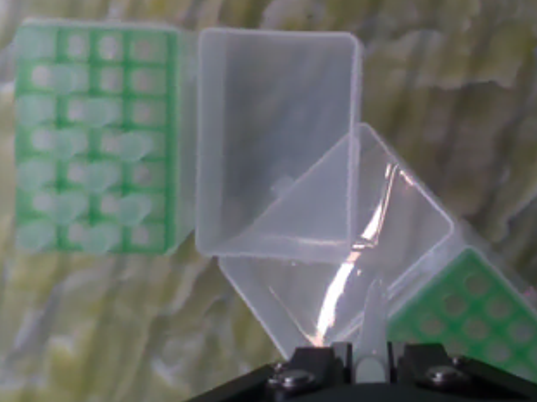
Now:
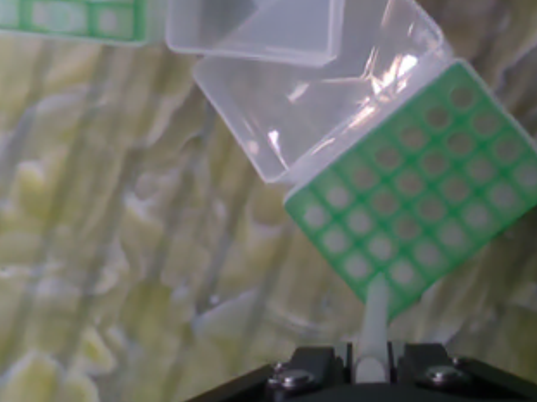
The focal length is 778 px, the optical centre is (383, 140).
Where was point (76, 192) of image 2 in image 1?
[106, 361]
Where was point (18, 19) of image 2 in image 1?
[56, 240]
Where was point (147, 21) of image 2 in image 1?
[177, 230]
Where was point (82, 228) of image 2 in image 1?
[112, 395]
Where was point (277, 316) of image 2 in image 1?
out of view
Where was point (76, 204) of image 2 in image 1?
[106, 372]
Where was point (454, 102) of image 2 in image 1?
[470, 290]
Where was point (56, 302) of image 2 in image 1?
out of view
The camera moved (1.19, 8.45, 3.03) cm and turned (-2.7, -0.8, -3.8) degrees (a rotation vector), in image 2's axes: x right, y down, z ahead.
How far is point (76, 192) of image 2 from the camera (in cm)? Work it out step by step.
In image 1: (106, 361)
Lens distortion: small
With the camera's turn undone = (106, 361) rotated by (2.7, 0.8, 3.8) degrees = (109, 303)
Parallax in y = 303 - 192 = 111 px
Pixels from centre = 303 - 140 = 163 px
Depth = (focal length * move down - pixels from centre * move ahead) / parallax = (778 * 8.45 - 163 * 3.03) / 111 = (6574.1 - 493.89) / 111 = 6080.21 / 111 = 54.8 cm
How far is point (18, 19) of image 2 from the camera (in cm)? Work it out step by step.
In image 1: (56, 240)
Lens distortion: small
With the camera's turn undone = (56, 240) rotated by (2.7, 0.8, 3.8) degrees = (65, 181)
Parallax in y = 181 - 19 = 162 px
Pixels from centre = 181 - 140 = 41 px
Depth = (focal length * move down - pixels from centre * move ahead) / parallax = (778 * 8.45 - 41 * 3.03) / 162 = (6574.1 - 124.23) / 162 = 6449.87 / 162 = 39.8 cm
